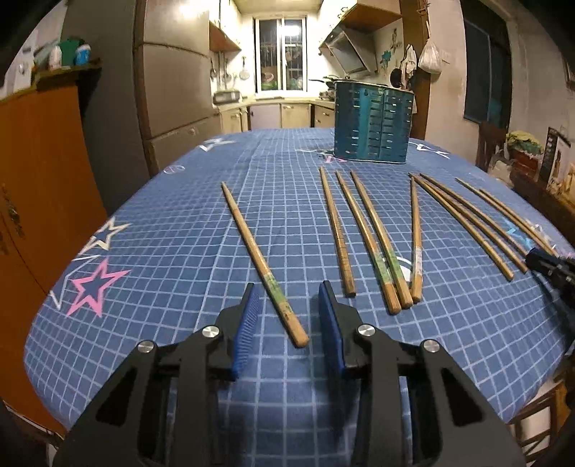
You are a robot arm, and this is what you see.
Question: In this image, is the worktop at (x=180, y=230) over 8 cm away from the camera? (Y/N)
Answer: Y.

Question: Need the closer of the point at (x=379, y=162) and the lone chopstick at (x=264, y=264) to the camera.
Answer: It's the lone chopstick at (x=264, y=264).

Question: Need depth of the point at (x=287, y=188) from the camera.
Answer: 25.8 cm or so.

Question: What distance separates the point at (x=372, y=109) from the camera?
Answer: It's about 29.8 cm away.

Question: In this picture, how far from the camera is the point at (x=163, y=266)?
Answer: Close to 15.2 cm.

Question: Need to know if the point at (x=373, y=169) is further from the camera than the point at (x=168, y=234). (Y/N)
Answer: Y.

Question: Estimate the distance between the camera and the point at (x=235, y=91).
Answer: The depth is 240.9 cm.

